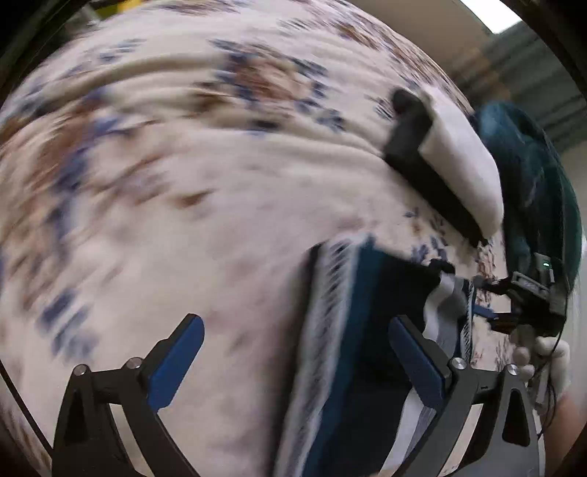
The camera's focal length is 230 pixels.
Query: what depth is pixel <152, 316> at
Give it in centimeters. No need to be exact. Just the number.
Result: 13
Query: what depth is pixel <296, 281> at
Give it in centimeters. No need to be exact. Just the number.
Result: 17
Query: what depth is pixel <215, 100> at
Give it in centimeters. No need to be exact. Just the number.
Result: 17
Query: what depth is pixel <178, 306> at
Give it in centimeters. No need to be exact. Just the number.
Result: 13
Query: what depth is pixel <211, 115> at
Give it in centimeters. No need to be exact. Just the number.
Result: 17
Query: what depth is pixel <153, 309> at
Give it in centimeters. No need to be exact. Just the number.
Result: 13
